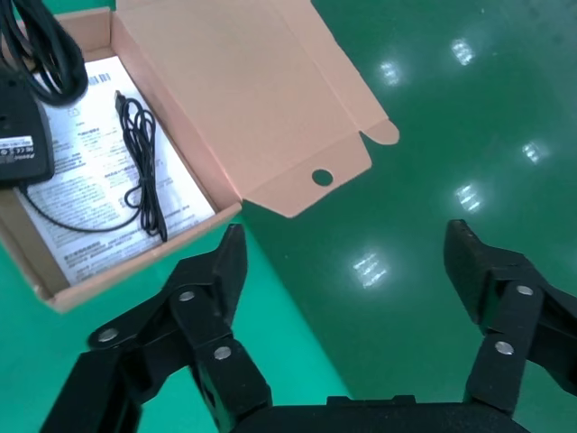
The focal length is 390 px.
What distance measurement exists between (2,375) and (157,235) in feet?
0.521

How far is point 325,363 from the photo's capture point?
43.1 cm

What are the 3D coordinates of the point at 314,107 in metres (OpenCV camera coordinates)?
(0.030, -0.124, 0.451)

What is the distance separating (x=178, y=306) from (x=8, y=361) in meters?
0.306

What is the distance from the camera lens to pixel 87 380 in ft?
0.280

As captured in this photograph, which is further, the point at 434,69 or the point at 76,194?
the point at 434,69

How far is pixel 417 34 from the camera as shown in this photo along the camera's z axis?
0.605 m

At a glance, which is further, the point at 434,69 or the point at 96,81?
the point at 434,69

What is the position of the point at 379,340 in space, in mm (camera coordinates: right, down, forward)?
(109, 149, 464)

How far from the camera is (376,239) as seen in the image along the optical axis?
0.488 meters

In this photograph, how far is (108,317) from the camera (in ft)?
1.192

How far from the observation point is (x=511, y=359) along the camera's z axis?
8.0 centimetres

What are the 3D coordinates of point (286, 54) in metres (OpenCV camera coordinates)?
(-0.002, -0.188, 0.460)

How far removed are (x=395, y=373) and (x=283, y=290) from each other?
0.171 metres

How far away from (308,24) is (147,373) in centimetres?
48.2

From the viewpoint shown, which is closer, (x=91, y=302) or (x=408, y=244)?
(x=91, y=302)

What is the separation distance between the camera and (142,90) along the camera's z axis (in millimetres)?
429

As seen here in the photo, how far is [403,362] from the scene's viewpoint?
18.38 inches

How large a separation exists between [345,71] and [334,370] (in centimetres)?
35.7

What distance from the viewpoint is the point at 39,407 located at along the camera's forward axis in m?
0.324

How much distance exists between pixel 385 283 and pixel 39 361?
35.7cm
